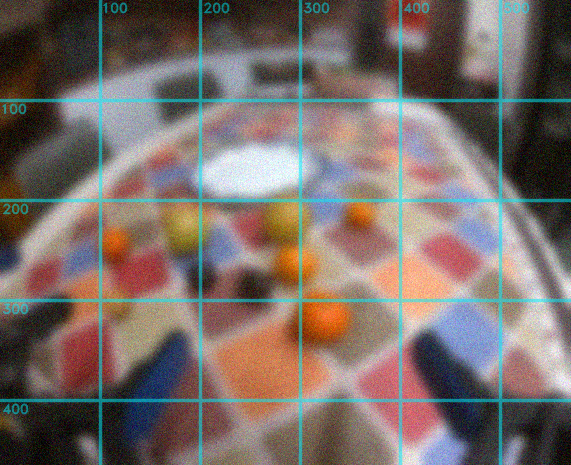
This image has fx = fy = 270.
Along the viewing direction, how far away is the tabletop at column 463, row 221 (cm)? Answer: 30.7 centimetres.
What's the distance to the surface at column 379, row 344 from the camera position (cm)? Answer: 18.5 centimetres.
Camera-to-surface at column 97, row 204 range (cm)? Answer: 37.9 centimetres.
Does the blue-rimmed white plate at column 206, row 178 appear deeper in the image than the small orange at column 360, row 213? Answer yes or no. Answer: Yes.
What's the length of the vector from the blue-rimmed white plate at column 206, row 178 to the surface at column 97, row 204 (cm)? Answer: 20.6 centimetres.
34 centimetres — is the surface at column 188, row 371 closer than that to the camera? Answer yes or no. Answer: Yes.
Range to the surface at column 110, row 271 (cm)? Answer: 25.6 centimetres.
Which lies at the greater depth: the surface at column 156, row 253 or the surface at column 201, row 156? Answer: The surface at column 201, row 156.
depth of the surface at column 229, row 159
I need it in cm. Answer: 45.1 centimetres.
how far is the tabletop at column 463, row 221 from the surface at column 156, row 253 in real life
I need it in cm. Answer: 38.8 centimetres.
